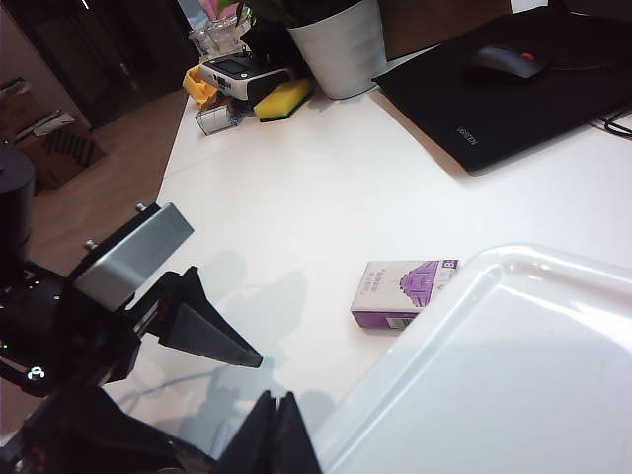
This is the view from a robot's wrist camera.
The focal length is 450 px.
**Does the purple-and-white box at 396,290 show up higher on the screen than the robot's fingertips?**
Yes

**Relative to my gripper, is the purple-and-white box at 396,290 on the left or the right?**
Right

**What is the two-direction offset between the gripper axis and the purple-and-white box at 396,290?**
2.4 inches right, 5.1 inches down

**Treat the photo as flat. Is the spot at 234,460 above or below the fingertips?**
Below

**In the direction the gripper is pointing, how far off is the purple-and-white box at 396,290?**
Around 8.1 inches

